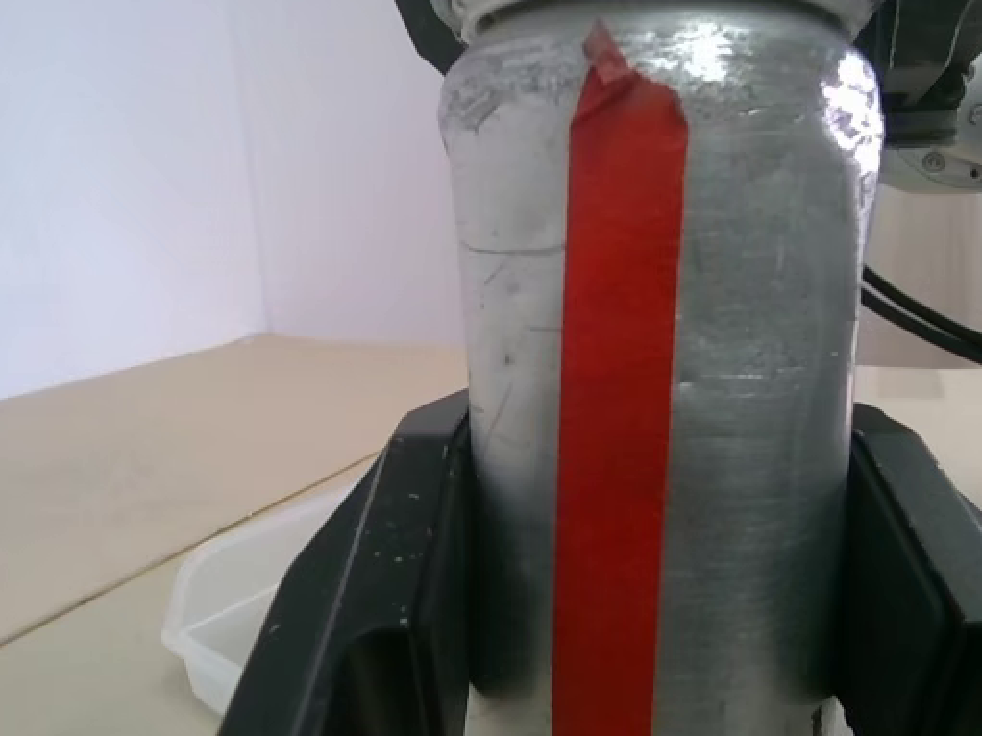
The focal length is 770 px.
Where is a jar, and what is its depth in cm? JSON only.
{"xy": [658, 389], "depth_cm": 6.2}
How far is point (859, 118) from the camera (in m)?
0.066
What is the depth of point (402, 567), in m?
0.063
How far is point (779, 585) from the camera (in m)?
0.068
